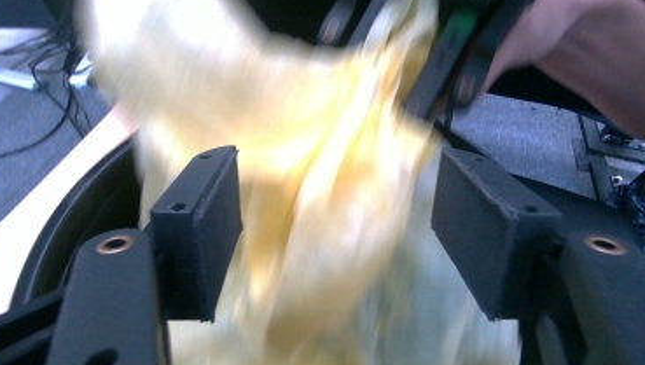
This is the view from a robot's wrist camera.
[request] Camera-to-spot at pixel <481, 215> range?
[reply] Depth: 8.8 centimetres.
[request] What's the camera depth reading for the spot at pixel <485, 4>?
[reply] 14.9 centimetres from the camera.
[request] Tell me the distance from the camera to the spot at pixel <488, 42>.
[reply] 15.1 centimetres.
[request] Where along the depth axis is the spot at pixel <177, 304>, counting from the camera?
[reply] It's about 8.2 centimetres away.
